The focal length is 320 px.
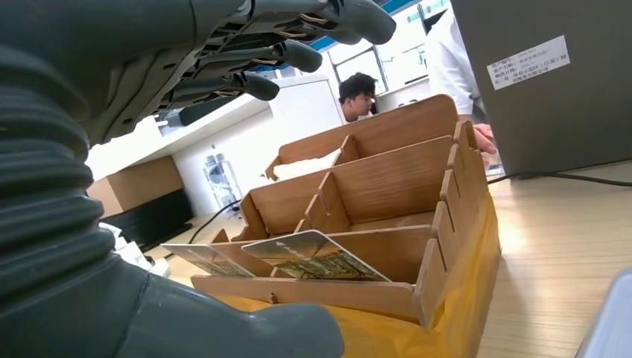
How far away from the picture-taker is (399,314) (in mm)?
135

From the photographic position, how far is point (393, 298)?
0.13m

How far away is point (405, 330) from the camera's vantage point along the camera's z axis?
135 millimetres
